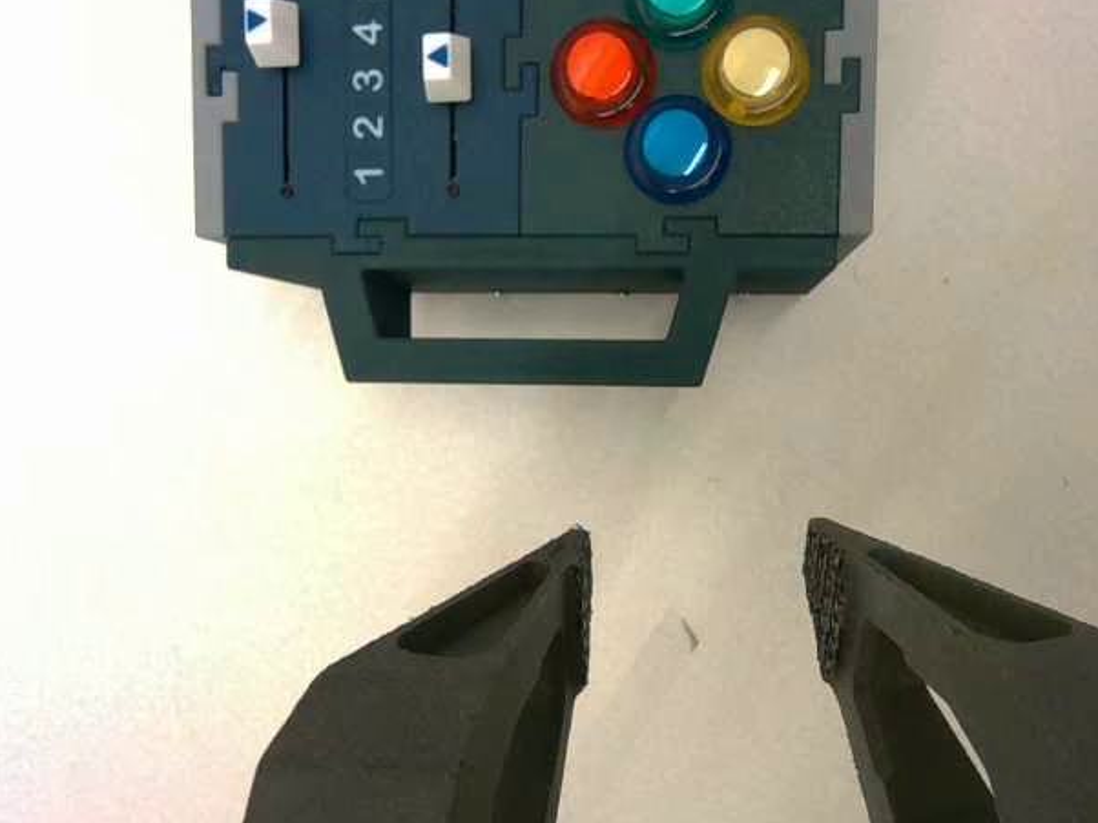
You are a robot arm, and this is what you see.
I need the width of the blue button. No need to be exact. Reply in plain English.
The blue button has a width of 0.03 m.
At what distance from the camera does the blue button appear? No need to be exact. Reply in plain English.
The picture puts the blue button at a depth of 0.23 m.
